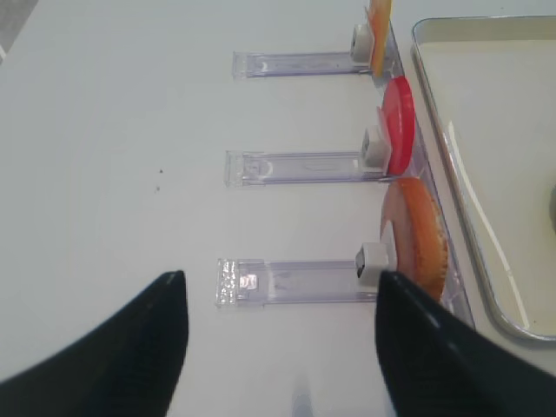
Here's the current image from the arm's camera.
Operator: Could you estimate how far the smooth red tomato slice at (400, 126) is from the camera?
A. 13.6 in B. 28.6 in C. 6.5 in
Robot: A. 13.6 in
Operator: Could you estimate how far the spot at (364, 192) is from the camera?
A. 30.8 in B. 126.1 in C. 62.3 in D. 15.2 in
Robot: D. 15.2 in
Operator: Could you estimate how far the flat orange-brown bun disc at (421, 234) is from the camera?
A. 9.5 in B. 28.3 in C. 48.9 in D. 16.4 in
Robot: A. 9.5 in
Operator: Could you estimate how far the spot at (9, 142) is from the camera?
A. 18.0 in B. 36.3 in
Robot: A. 18.0 in
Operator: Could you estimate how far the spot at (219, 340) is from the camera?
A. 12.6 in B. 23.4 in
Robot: A. 12.6 in
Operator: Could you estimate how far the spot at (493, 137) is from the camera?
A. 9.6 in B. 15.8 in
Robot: B. 15.8 in
